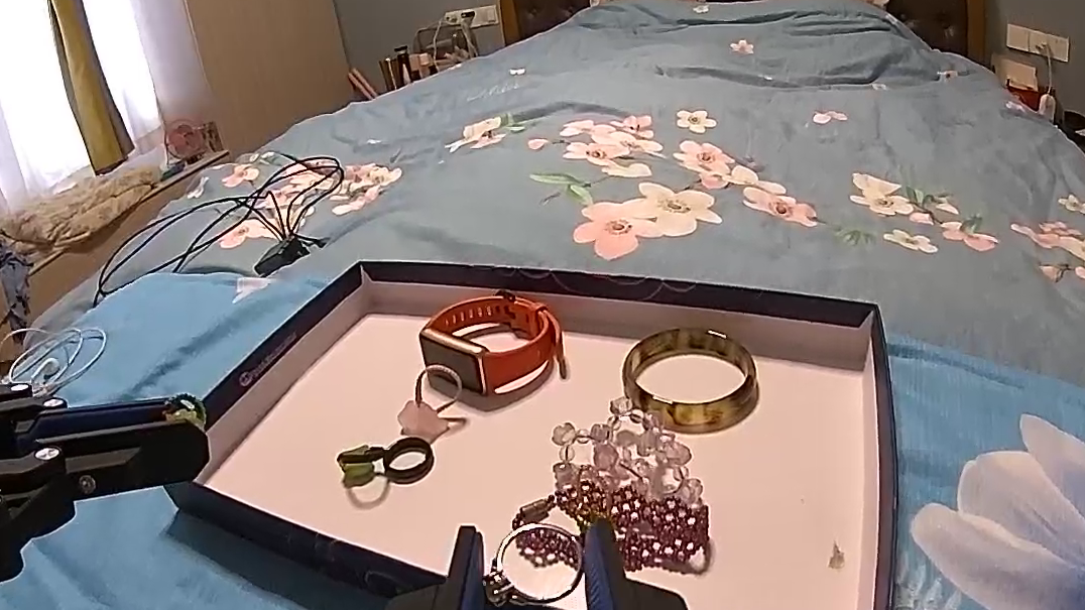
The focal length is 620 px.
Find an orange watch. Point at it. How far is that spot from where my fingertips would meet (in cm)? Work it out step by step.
Where the fingertips would meet: pixel (534, 563), depth ≈ 12.9 cm
Orange watch: pixel (484, 370), depth ≈ 28.7 cm
Ahead = object depth − fingertip depth = 28.7 − 12.9 = 15.8 cm
Right of the fingertips ≈ -2.2 cm
Down from the fingertips ≈ -4.7 cm
Straight-line distance = √(ahead² + right² + down²) = √(15.8² + (-2.2)² + (-4.7)²) = 16.6 cm
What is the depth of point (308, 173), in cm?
104.5
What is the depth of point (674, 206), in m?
0.572
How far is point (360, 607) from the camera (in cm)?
21.3
